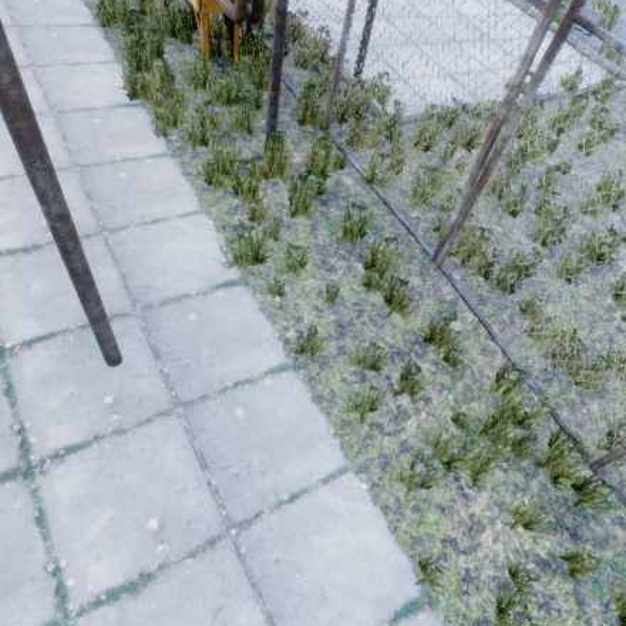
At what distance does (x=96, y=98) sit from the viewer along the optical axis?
18.8 feet

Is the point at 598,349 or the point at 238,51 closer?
the point at 598,349

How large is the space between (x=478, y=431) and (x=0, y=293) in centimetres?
404

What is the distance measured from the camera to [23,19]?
6550 millimetres

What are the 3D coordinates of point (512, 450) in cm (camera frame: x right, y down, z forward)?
(168, 115, 365)

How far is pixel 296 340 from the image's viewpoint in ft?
13.3

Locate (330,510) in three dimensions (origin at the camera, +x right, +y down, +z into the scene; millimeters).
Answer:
(138, 1426, 3209)

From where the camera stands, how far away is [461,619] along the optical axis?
2887 millimetres

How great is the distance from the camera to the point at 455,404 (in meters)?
3.89

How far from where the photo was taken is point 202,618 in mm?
2727

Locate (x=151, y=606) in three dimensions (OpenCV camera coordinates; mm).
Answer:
(-965, 1780, 2733)

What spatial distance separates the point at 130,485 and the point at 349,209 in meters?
3.20

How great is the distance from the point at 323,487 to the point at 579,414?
226cm

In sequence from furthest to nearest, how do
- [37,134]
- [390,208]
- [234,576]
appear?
[390,208] > [234,576] > [37,134]

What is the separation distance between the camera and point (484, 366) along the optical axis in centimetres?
419

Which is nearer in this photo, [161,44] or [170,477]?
[170,477]

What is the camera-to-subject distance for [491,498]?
3417mm

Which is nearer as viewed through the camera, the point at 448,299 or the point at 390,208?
the point at 448,299

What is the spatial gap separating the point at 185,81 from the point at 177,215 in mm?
2481

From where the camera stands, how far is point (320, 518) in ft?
10.4

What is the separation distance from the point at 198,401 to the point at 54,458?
1.00 meters

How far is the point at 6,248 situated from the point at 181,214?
1.53 m

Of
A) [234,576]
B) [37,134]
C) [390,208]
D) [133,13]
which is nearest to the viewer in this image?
[37,134]
